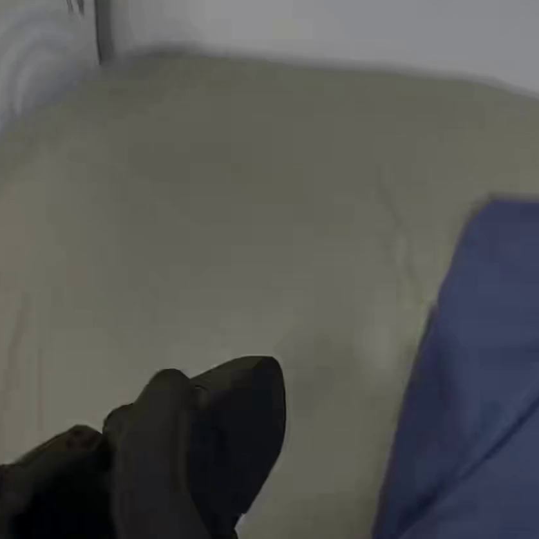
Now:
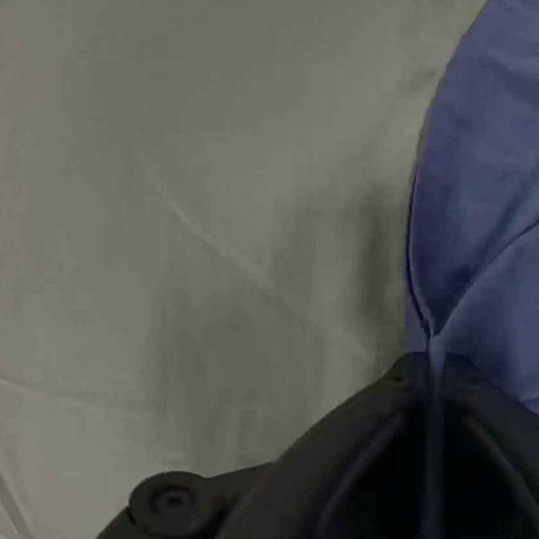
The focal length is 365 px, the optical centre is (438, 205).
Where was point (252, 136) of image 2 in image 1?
[306, 400]
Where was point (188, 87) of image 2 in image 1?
[242, 347]
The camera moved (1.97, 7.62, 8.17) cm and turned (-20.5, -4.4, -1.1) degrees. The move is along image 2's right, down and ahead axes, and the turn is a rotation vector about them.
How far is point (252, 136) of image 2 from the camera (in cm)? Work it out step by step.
Match in image 1: (306, 400)
Lens distortion: too large to triangulate
Depth ≈ 15.8 cm
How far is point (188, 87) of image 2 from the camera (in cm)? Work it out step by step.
Match in image 1: (242, 347)
Lens distortion: too large to triangulate
Depth ≈ 16.5 cm
